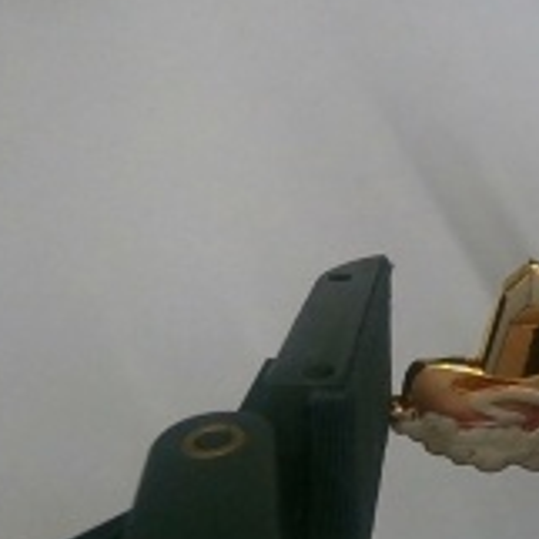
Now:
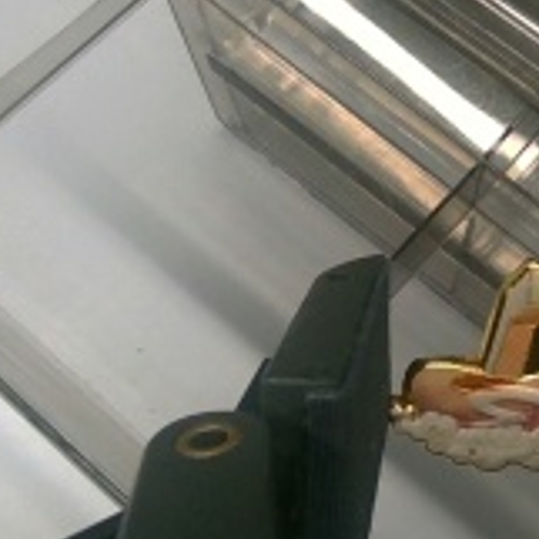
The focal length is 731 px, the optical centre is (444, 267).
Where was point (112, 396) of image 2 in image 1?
out of view
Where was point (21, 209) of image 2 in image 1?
out of view
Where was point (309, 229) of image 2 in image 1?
out of view
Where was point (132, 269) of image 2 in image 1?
out of view
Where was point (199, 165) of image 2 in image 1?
out of view
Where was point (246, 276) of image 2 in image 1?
out of view
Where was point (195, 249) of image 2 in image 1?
out of view
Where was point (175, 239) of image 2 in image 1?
out of view
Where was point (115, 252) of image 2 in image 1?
out of view
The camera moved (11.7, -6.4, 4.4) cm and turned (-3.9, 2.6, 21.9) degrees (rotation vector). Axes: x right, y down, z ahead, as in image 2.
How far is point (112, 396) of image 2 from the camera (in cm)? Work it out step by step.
Same point in image 1: out of view, so can't triangulate
Estimated depth ≈ 17.7 cm
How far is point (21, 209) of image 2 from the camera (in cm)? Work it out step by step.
Same point in image 1: out of view, so can't triangulate
Estimated depth ≈ 19.0 cm
